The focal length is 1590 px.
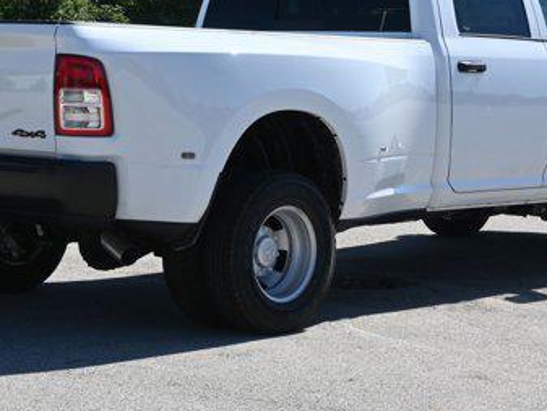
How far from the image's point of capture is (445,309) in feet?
28.0

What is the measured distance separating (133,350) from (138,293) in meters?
1.68

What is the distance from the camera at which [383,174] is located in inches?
324

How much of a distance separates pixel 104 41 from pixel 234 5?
108 inches

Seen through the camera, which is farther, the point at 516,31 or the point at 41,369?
the point at 516,31

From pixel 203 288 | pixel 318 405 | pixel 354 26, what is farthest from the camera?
pixel 354 26

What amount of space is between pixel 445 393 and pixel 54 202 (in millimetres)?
1942

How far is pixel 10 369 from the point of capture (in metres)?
6.83

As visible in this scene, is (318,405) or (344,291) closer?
(318,405)

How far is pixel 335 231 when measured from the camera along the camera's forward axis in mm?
8050

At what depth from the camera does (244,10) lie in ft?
31.3

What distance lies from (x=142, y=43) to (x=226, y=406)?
1765 millimetres

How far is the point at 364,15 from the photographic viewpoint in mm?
8945

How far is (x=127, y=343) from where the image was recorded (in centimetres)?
746

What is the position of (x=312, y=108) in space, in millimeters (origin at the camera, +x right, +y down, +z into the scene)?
(189, -473, 7714)

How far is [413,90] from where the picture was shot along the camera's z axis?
27.3 ft

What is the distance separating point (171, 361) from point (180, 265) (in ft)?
2.14

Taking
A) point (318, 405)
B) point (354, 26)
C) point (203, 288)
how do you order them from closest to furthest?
point (318, 405), point (203, 288), point (354, 26)

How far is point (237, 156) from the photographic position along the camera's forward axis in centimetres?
795

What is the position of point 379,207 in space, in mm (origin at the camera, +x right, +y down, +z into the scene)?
(548, 8, 8267)

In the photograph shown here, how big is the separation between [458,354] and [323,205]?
3.43 feet

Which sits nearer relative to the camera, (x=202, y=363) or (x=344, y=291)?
(x=202, y=363)

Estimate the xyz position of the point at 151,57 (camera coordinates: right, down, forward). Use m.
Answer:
(-0.54, -0.66, 7.03)
